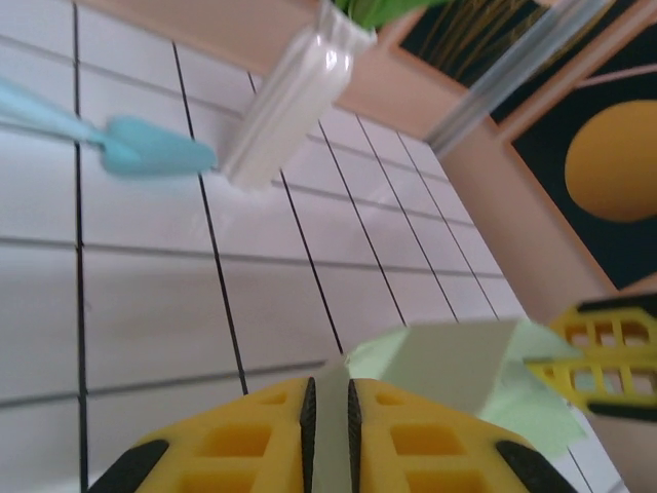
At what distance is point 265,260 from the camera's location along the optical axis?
36.5cm

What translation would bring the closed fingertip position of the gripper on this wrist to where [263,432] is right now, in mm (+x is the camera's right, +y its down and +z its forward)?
(-12, -2, -24)

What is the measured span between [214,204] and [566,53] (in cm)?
65.6

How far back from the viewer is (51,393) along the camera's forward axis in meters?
0.217

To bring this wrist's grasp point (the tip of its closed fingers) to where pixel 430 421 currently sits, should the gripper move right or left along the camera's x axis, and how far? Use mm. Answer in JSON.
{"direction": "right", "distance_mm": 17}

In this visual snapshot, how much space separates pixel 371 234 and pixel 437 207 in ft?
0.679

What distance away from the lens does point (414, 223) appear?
1.874 feet

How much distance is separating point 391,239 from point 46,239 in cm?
36.3

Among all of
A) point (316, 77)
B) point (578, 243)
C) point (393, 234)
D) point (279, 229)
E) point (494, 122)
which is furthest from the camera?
point (494, 122)

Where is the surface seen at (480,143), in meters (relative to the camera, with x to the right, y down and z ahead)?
(0.295, -0.202, 0.773)

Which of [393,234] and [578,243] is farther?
[578,243]

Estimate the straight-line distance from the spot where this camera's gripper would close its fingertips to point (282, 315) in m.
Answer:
0.251

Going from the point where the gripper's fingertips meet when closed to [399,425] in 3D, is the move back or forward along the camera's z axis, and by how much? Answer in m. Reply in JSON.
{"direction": "back", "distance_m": 0.024}

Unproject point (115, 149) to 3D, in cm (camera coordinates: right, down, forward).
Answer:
(-17.1, -8.0, 32.7)

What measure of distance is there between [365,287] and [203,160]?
0.203 metres

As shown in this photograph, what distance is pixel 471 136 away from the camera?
2.591 feet

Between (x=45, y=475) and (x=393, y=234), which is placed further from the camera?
(x=393, y=234)

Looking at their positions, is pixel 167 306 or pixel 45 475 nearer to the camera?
pixel 45 475

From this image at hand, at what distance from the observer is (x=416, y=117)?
770mm

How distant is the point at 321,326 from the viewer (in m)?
0.361

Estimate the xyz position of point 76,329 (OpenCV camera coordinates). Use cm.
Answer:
(-15.1, 4.8, 24.3)

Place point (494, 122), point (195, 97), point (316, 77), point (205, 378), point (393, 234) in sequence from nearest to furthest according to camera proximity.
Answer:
point (205, 378) < point (316, 77) < point (195, 97) < point (393, 234) < point (494, 122)

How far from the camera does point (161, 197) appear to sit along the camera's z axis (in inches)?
13.27

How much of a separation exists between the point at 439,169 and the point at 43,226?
2.099ft

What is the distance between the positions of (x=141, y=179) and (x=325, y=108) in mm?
165

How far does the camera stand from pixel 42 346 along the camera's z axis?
22.8cm

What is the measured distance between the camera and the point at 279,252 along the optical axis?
0.382m
